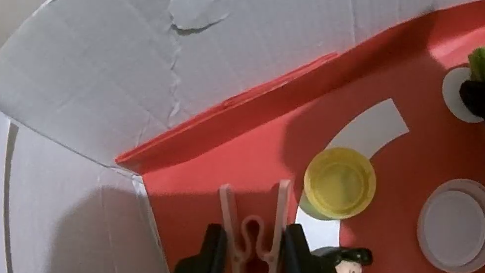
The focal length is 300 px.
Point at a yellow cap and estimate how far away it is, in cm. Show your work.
Pixel: (339, 181)
Edges: (339, 147), (339, 219)
Size in the image = 219 − 147 = 72 px
Actual size ≈ 3.0 cm
Depth = focal length × actual size ÷ size in the image = 300 × 3.0 ÷ 72 = 12.5 cm
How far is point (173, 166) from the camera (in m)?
0.157
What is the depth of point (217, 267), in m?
0.097
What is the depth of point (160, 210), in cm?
15.3
